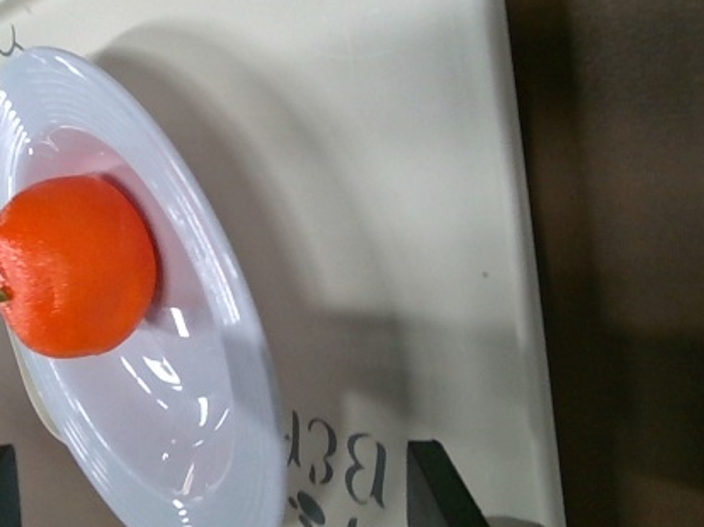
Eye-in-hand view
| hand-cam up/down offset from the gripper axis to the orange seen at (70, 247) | Up 4cm. |
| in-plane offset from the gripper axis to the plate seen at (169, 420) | Left 3cm and down 6cm. |
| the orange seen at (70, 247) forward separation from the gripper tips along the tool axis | 8cm. |
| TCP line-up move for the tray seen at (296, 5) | Right 2cm and up 11cm. |
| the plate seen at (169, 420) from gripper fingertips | 16cm. |
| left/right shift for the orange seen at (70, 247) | Left 6cm. |
